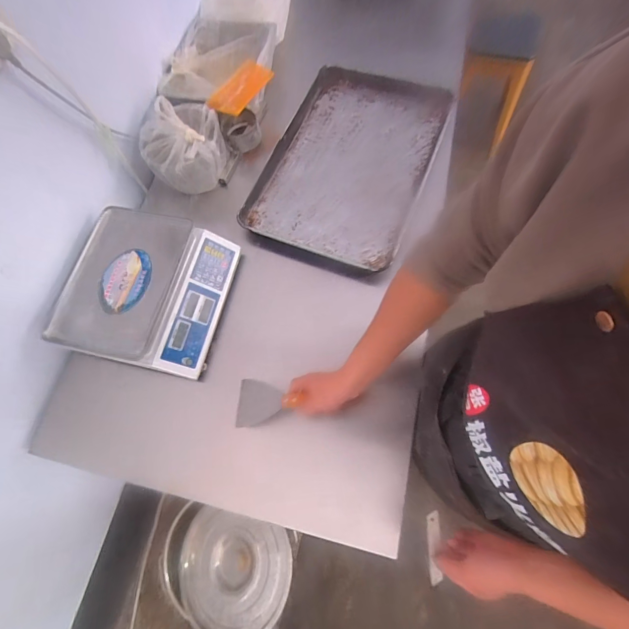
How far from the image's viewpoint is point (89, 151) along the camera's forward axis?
0.789m

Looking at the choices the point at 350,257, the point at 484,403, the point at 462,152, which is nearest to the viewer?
the point at 484,403

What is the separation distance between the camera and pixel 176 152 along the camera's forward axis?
834 mm

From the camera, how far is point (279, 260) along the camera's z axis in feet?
2.988

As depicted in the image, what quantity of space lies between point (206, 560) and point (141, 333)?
2.510 ft

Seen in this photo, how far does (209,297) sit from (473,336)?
1.843 ft

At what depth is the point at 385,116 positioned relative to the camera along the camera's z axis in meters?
0.991

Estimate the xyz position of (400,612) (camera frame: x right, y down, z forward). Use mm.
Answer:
(312, 1088, 1249)

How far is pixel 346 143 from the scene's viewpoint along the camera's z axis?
3.209ft

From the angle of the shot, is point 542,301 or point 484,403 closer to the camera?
point 542,301

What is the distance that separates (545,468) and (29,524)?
4.216 feet

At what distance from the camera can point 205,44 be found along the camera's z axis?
0.965 meters

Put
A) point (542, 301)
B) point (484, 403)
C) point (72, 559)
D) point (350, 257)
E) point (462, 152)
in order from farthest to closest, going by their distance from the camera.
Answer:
point (462, 152) > point (72, 559) > point (350, 257) > point (484, 403) > point (542, 301)

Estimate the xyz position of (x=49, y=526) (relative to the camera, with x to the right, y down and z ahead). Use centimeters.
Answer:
(-77.3, 61.7, 99.9)

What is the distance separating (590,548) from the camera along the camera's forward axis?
0.296m

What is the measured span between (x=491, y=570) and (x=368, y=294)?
632mm

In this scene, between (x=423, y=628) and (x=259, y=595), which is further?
(x=423, y=628)

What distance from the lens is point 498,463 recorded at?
380mm

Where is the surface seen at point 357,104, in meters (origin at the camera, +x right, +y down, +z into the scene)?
(0.128, -0.620, 1.011)

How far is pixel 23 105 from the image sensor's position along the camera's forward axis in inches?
25.40

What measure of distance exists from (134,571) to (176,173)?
1.453 m

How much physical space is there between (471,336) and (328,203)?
0.557m

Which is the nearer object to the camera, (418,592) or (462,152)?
(418,592)
